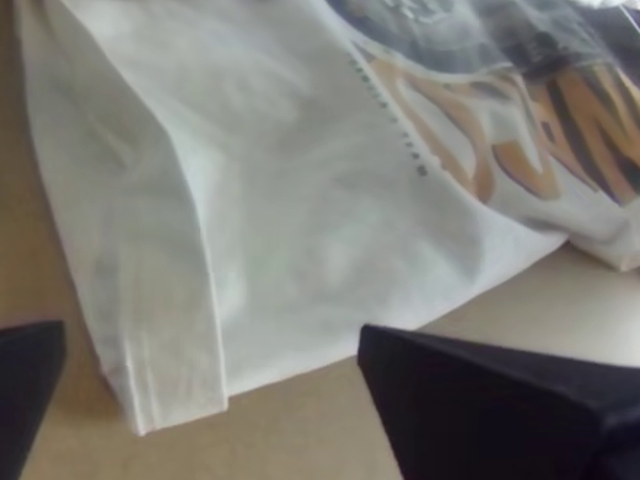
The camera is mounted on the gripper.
What's the z-distance of the spot at <263, 138> from the camera?
Answer: Roughly 21.0 centimeters
How far into the scene is the spot at <173, 183>, counting from the camera?
Answer: Roughly 14.9 centimeters
Verify: the spot at <494, 80> has smaller depth from the camera than the spot at <290, 163>.
Answer: Nope
What is the depth value of the spot at <568, 269>?
Answer: Roughly 26.4 centimeters
Estimate depth: the spot at <6, 7>.
Answer: Roughly 19.2 centimeters
Give the 3D distance separating the spot at <494, 80> and the spot at <263, 138>.
Answer: Roughly 16.5 centimeters
